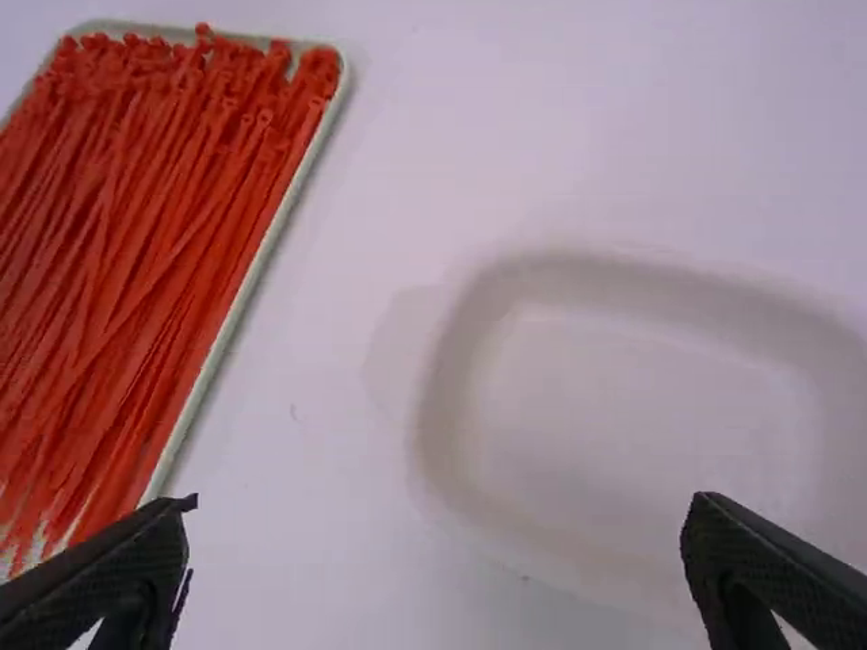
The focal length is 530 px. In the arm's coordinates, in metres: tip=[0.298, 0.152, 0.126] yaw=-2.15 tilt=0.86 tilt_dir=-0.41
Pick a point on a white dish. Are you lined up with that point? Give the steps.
White dish: at (600, 386)
Spot straight below the gripper: (499, 537)
Offset right in the picture ~ 0.049 m
Offset up in the picture ~ 0.068 m
Picture right, in the arm's axes = (cos(yaw), sin(yaw)) = (cos(-2.15), sin(-2.15)) = (-0.547, -0.837)
Picture up, in the arm's axes = (-sin(yaw), cos(yaw)) = (0.837, -0.547)
Move = offset right * picture right + offset up * picture up = 0.049 * (-0.547, -0.837) + 0.068 * (0.837, -0.547) = (0.030, -0.078) m
Goal = tip + move = (0.298, 0.152) + (0.030, -0.078) = (0.328, 0.074) m
Length of the move = sqrt(0.030**2 + (-0.078)**2) = 0.084 m
Lined up (within 0.02 m)? 0.084 >= 0.02, so no
